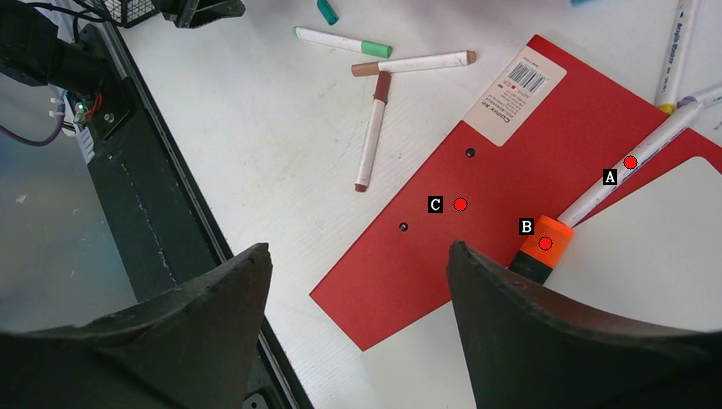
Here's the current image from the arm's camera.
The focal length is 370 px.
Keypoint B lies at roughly 27.4 cm from the camera.
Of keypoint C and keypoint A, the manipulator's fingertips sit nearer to keypoint C.
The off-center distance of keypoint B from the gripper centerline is 13.9 cm to the right.
